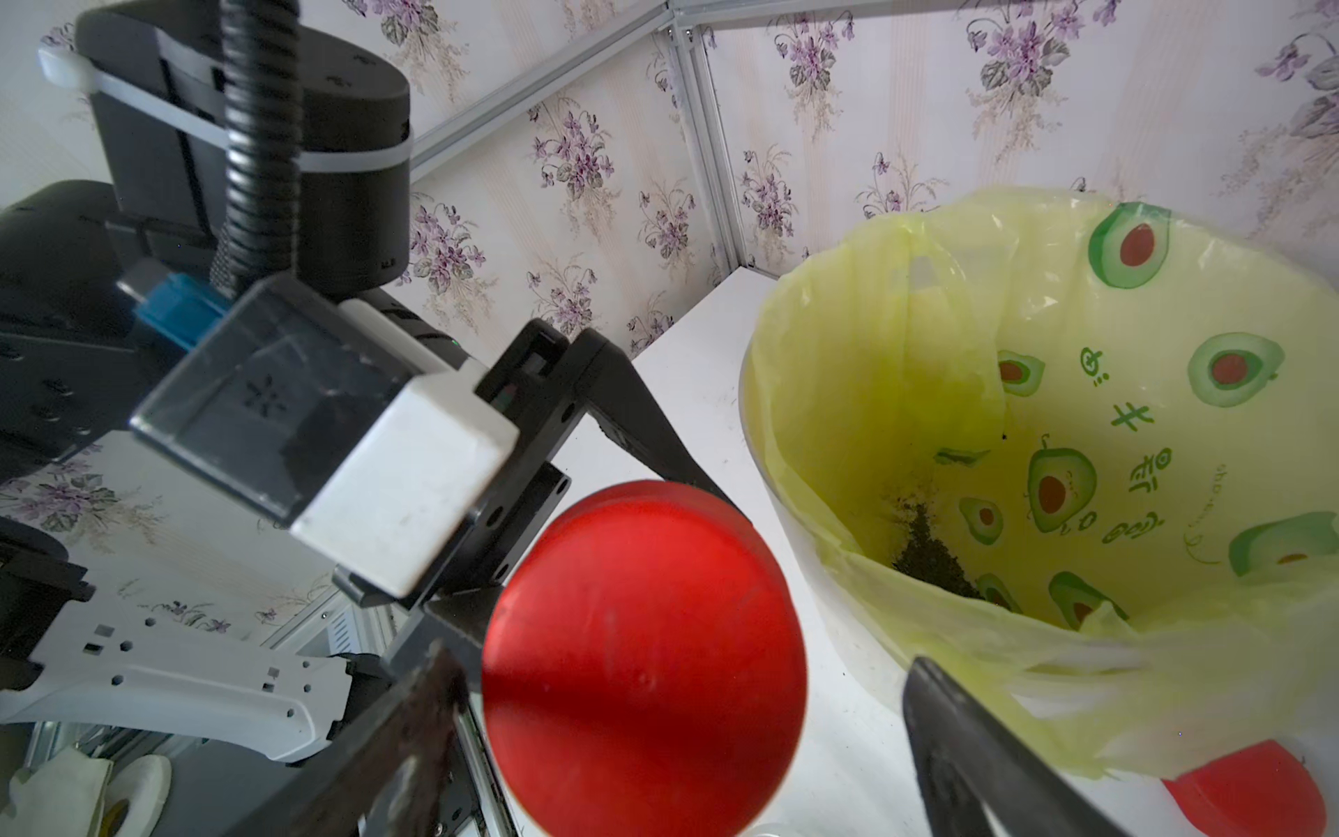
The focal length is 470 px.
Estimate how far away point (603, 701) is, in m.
0.091
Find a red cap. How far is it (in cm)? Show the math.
Position in the image: (644, 649)
Edge pixels: (483, 659), (804, 659)
Apparent span = 804 - 483 = 321 px
Physical span ≈ 6.3 cm
Distance from the camera = focal length * physical span / apparent span = 470 * 6.3 / 321 = 9.2 cm
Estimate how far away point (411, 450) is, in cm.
8.4
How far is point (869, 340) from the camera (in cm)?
35.7
